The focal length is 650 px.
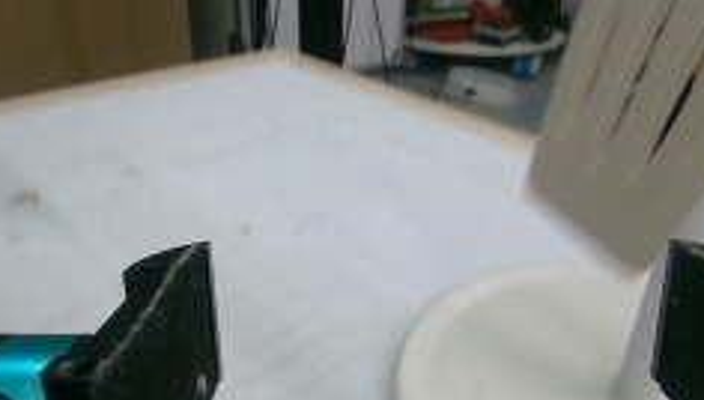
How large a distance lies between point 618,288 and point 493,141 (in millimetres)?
234

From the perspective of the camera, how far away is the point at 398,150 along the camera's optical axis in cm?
52.8

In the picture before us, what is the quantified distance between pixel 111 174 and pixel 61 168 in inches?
1.56

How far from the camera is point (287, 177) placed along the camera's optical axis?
1.571 feet

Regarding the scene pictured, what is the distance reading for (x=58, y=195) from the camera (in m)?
0.45

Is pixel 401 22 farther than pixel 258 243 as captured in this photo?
Yes

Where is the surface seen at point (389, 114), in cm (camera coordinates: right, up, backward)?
(3.5, 7.7, -60.4)

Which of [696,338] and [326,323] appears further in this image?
[326,323]

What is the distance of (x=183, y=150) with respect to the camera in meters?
0.52

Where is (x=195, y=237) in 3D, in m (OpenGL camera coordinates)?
(-0.096, -0.023, -0.400)

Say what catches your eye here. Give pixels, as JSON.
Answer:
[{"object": "spatula", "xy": [669, 67]}]

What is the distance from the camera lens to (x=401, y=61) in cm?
292.0

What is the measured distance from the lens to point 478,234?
408mm

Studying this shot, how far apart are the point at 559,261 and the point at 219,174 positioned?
24.9 cm

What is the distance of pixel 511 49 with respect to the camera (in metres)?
2.90

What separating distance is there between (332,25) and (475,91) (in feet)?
4.25

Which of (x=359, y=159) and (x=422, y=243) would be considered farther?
(x=359, y=159)

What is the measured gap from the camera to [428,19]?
9.914 ft
